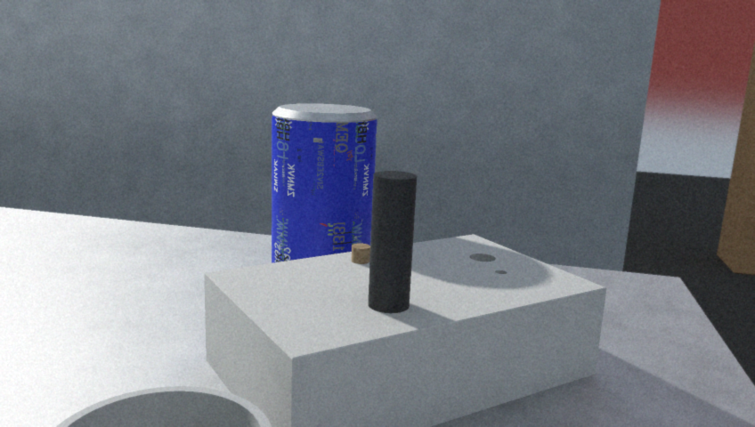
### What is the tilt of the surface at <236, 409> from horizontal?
87 deg.

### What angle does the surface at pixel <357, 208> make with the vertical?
0 deg.

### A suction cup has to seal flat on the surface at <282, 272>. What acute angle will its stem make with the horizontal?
90 deg.

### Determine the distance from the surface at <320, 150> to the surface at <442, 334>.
15.4 cm.

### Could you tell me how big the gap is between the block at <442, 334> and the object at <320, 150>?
3.3 cm.

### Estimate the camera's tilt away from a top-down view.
76 deg.

